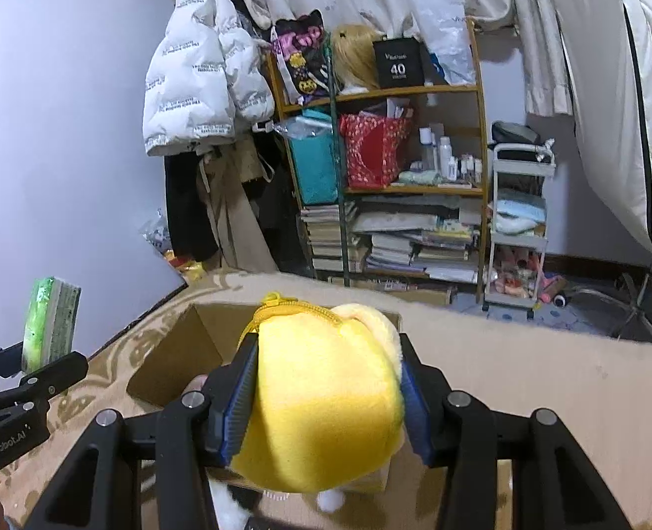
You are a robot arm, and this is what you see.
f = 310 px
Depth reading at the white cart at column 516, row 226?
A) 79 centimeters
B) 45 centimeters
A
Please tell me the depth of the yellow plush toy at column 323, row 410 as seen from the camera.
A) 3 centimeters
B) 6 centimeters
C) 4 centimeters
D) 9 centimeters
D
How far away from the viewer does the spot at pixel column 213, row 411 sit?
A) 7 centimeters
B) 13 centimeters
A
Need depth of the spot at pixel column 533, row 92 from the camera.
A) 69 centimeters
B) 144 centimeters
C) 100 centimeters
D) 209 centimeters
A
